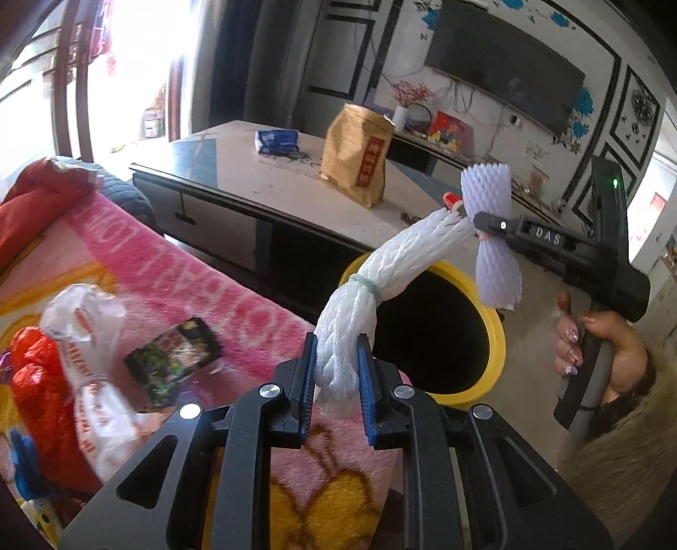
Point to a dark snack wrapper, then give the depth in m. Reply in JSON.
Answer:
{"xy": [173, 363], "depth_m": 0.157}

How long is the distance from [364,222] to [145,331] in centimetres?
53.8

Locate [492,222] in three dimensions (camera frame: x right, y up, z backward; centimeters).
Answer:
(14.2, 5.1, -20.5)

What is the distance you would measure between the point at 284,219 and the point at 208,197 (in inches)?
9.60

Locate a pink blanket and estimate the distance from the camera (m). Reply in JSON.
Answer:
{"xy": [177, 270], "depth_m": 0.233}

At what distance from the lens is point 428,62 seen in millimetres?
1369

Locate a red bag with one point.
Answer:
[38, 389]

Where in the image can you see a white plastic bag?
(88, 338)

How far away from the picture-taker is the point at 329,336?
0.117 m

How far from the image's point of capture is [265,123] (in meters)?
1.808

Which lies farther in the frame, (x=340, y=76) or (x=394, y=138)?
(x=340, y=76)

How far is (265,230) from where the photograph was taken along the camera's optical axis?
637mm

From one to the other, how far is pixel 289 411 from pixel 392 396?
0.032m

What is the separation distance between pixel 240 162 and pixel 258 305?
0.697 m

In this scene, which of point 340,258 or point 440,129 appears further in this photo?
point 440,129

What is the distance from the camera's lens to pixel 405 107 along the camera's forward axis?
1650 millimetres

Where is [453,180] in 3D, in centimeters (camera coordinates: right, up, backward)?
(81.8, 69.1, -161.3)

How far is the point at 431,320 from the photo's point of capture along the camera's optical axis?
470 mm

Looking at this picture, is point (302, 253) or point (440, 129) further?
point (440, 129)

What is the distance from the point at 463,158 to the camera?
1625 mm

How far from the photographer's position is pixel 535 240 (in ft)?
0.478
